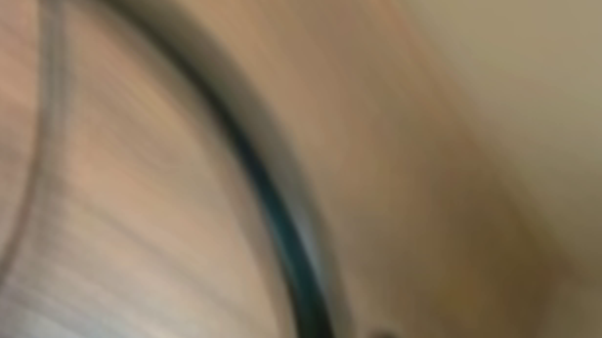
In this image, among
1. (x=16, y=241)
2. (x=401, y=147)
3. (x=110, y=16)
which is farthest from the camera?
(x=401, y=147)

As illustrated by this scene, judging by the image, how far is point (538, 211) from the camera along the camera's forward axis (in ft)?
2.654

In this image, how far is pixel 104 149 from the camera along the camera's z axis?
1.428 ft

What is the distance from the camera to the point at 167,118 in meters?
0.466

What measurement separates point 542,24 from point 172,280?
1.228ft

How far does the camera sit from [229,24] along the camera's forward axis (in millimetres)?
496

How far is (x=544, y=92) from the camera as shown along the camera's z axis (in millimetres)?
609

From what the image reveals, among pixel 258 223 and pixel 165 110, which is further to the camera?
pixel 258 223

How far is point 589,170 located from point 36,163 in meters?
0.557

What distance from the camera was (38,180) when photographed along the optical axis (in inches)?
16.03

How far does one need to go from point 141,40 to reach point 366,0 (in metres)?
0.243

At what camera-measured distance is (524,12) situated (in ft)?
1.757

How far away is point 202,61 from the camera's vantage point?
1.584 feet

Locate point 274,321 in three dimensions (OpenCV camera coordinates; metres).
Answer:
(-0.022, 0.131, 0.559)

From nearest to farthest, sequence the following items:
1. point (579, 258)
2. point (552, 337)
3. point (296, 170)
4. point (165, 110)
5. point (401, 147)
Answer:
point (165, 110) → point (296, 170) → point (401, 147) → point (579, 258) → point (552, 337)

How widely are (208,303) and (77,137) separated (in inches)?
6.60

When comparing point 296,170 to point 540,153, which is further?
point 540,153

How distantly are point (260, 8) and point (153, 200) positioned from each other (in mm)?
177

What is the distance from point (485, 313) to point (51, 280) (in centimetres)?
56.9

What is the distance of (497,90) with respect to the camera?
644 millimetres

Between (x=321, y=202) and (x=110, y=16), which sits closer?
(x=110, y=16)

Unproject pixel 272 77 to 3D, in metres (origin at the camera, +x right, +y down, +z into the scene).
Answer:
(-0.023, -0.077, 0.531)

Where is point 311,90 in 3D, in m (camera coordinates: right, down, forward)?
(0.010, -0.070, 0.562)
